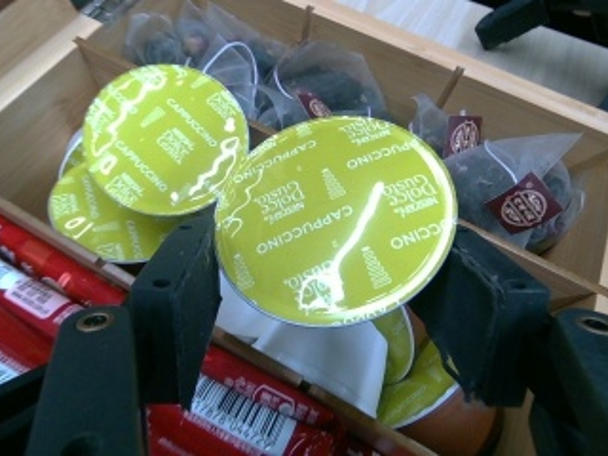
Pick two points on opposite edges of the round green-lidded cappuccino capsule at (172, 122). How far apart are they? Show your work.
True size ≈ 5.2 cm
Endpoints: (118, 200), (206, 76)
Size in the image = √((206 − 118)² + (200 − 76)²) = 152 px
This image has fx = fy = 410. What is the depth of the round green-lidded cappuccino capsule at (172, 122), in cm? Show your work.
Distance from the camera = focal length × true size ÷ size in the image = 410 × 5.2 ÷ 152 = 14.0 cm
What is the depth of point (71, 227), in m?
0.145
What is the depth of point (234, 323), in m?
0.131
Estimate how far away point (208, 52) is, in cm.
18.5
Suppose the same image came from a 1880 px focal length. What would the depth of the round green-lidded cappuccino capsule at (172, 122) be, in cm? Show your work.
Distance from the camera = focal length × true size ÷ size in the image = 1880 × 5.2 ÷ 152 = 64.3 cm
